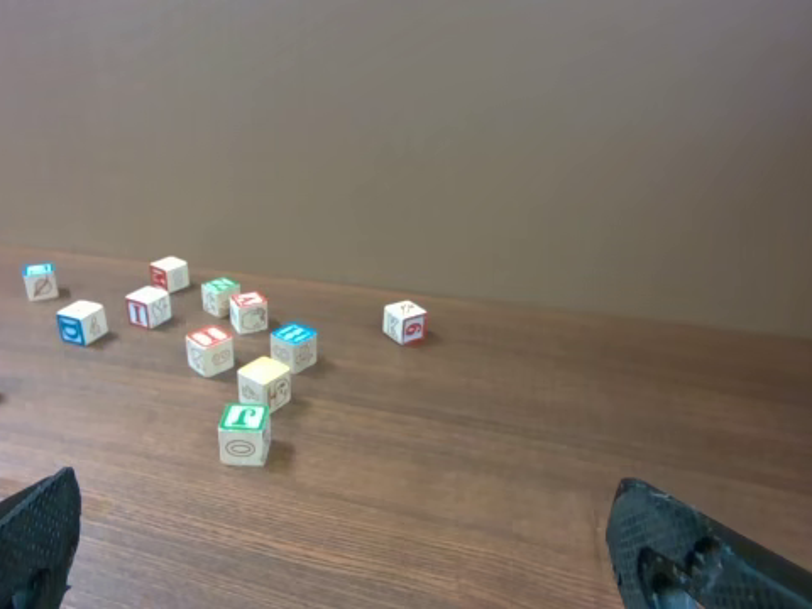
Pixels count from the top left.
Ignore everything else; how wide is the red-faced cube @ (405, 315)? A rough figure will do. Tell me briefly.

Probably around 0.04 m.

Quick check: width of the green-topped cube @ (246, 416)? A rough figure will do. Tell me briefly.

Looks like 0.03 m.

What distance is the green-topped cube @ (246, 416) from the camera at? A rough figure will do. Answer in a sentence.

I'd estimate 0.37 m.

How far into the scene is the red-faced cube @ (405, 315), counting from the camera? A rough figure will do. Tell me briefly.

Roughly 0.52 m.

